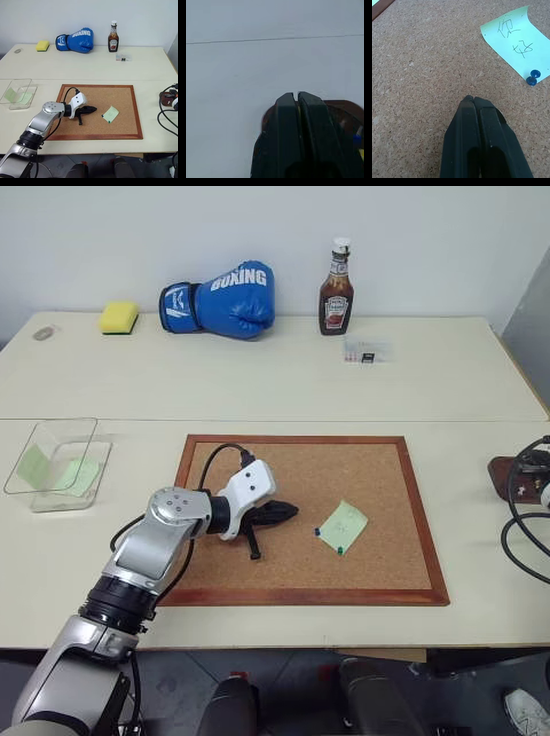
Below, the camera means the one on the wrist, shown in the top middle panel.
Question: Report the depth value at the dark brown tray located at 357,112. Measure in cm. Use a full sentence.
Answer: The dark brown tray located at 357,112 sits 18.0 centimeters from the camera.

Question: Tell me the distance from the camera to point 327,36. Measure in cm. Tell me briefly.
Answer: The depth of point 327,36 is 26.1 centimeters.

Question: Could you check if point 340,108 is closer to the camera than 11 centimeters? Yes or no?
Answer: No.

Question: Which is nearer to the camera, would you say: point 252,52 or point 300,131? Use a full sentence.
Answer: In this photo, of point 252,52 and point 300,131, the one closer to the camera is point 300,131.

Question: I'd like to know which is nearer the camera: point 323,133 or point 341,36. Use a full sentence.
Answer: Comparing point 323,133 with point 341,36, the nearer to the camera is point 323,133.

